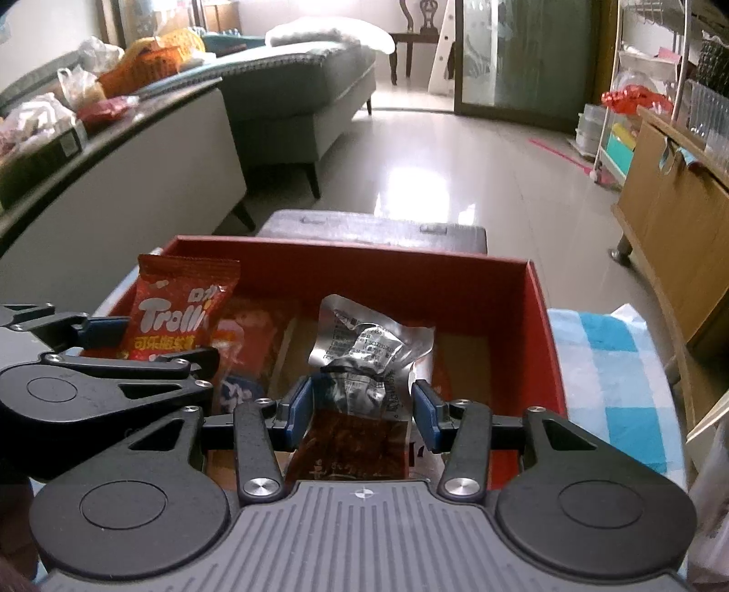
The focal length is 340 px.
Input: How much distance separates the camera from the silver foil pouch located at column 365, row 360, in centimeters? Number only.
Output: 13.3
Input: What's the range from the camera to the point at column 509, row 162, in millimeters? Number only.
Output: 1055
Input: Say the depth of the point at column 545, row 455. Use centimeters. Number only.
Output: 6.2
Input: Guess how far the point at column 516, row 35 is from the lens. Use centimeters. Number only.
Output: 110.1
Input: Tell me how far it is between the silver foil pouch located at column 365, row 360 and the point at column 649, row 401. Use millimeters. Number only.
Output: 238
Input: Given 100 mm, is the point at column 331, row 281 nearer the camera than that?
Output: no
